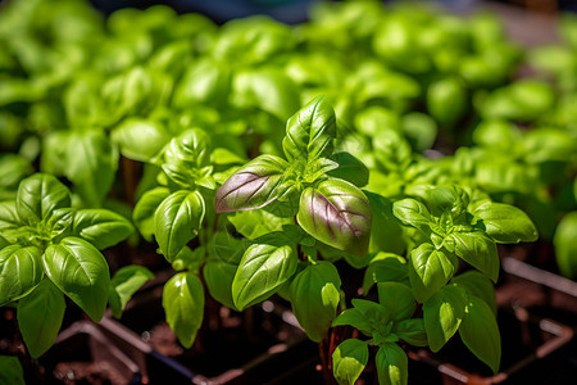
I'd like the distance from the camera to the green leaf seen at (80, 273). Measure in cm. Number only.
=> 54.2
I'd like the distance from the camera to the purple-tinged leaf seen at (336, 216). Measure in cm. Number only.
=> 52.4
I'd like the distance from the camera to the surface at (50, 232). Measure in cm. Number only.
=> 57.5
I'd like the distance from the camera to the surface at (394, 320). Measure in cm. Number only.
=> 56.3
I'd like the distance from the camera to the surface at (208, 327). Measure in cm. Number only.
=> 68.4
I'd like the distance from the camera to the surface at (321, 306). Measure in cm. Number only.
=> 54.1
